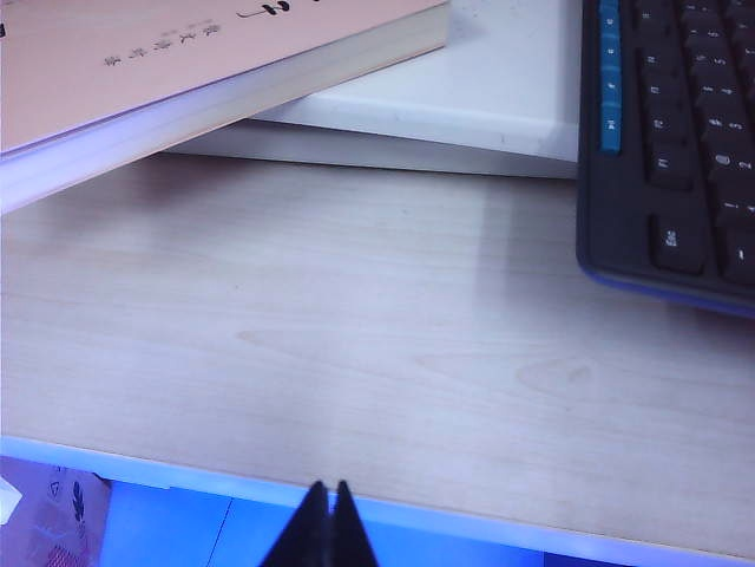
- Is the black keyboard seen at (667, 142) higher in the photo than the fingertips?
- yes
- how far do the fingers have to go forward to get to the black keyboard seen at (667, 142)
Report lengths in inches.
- 4.5 in
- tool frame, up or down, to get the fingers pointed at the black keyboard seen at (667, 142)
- up
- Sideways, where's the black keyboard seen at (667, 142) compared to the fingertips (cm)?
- right: 10.0 cm
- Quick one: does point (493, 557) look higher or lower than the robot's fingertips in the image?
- lower
